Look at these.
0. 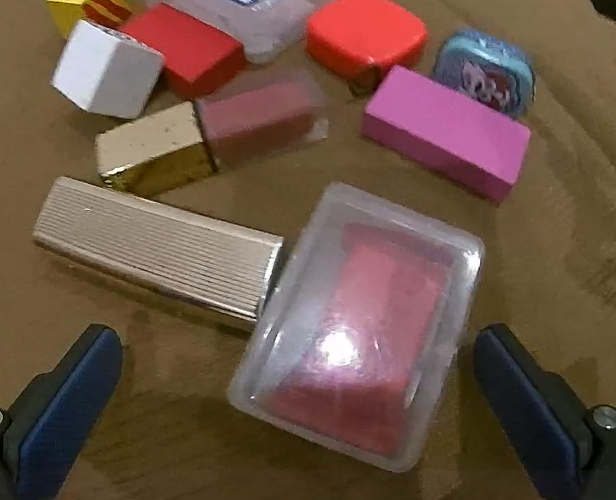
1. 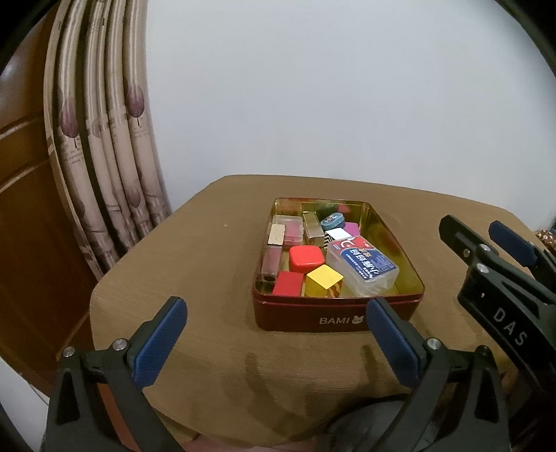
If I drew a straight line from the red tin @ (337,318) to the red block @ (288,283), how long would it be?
72 millimetres.
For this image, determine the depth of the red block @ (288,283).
237 millimetres.
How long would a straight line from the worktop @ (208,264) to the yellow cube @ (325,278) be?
177 millimetres.
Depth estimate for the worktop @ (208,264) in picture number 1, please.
310 millimetres.
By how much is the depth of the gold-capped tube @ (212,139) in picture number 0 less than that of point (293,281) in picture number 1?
109 millimetres.
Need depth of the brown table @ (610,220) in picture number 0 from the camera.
139 millimetres.
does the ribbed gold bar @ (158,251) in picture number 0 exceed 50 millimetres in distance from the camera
Yes.
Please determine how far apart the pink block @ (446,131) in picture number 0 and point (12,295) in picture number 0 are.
160 millimetres.
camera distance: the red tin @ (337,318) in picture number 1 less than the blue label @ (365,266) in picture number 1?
Yes.
